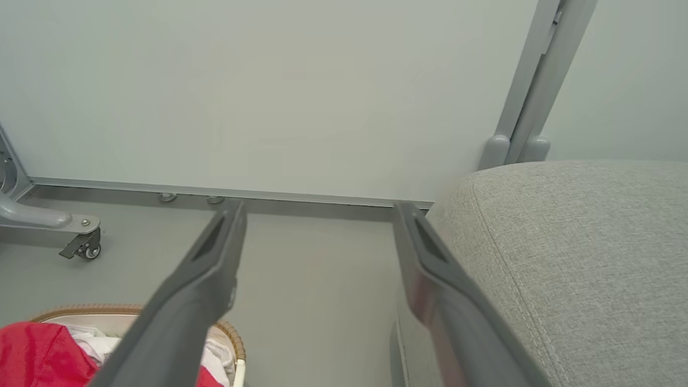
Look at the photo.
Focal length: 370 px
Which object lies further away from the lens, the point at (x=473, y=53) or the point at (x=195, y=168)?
the point at (x=195, y=168)
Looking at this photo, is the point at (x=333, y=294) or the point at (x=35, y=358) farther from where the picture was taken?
the point at (x=333, y=294)
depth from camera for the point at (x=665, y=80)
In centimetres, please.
58.8 cm
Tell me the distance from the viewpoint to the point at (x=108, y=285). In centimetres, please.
62.0 cm
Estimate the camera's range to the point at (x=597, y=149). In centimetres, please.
66.8 cm
